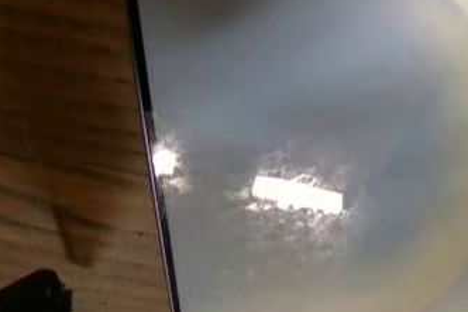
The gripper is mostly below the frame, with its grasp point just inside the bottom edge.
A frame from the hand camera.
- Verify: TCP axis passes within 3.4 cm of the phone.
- no
